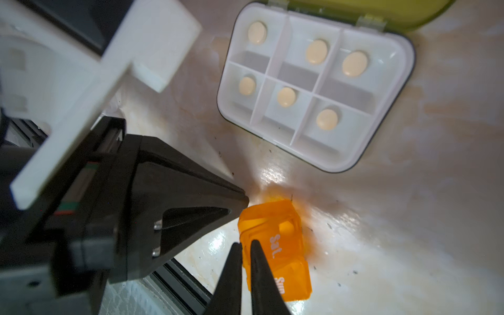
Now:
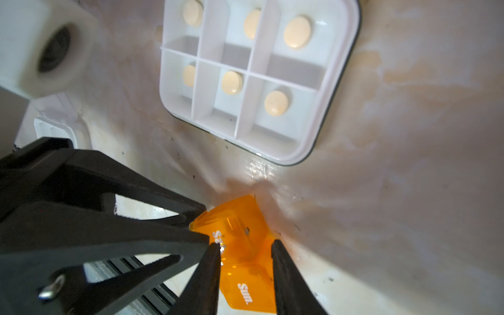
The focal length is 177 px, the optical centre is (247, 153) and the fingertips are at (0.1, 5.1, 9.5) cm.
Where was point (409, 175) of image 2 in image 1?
[435, 190]
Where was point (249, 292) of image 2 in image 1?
[283, 285]
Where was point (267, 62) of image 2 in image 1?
[323, 84]
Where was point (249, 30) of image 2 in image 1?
[311, 56]
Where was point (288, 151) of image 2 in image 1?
[333, 161]
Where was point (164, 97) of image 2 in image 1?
[221, 102]
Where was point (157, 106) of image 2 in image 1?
[203, 107]
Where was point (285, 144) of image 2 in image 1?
[331, 154]
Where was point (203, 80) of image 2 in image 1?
[264, 92]
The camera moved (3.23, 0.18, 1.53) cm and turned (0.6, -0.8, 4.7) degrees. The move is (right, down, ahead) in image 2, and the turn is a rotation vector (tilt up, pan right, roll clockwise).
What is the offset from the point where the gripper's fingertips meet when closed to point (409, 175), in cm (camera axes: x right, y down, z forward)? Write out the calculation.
Match in image 1: (435, 190)
Lens distortion: small
With the camera's turn undone = (435, 190) rotated by (-0.6, 0.8, -4.7) degrees = (443, 177)
Shift in x = 443 - 409 = 34 px
Pixels from centre = 443 - 247 = 196 px
Depth = (focal length · move right - pixels from centre · move ahead) / shift = (177 · 3.23 - 196 · 1.53) / 34 = (571.71 - 299.88) / 34 = 271.83 / 34 = 8.0 cm
Right of the camera = (x - centre x) · depth / focal length = (409 - 247) · 8.0 / 177 = 7.3 cm
Down from the camera = (y - centre y) · depth / focal length = (175 - 153) · 8.0 / 177 = 1.0 cm
From the fingertips = (right, down, depth) - fingertips = (7.3, 1.0, 8.0) - (0.1, 5.1, 9.5) = (7.2, -4.1, -1.5) cm
Between the fingers? no
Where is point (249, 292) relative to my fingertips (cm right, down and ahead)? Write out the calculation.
Match in image 1: (283, 285)
Lens distortion: small
With the camera's turn undone = (283, 285) rotated by (-0.6, 0.8, -4.7) degrees = (297, 285)
Shift in x = 297 - 249 = 48 px
Pixels from centre = 297 - 247 = 50 px
Depth = (focal length · move right - pixels from centre · move ahead) / shift = (177 · 3.23 - 50 · 1.53) / 48 = (571.71 - 76.5) / 48 = 495.21 / 48 = 10.3 cm
Right of the camera ≈ 0.1 cm
Down from the camera ≈ 7.6 cm
From the fingertips = (right, down, depth) - fingertips = (0.1, 7.6, 10.3) - (0.1, 5.1, 9.5) = (0.0, 2.5, 0.8) cm
Between the fingers? no
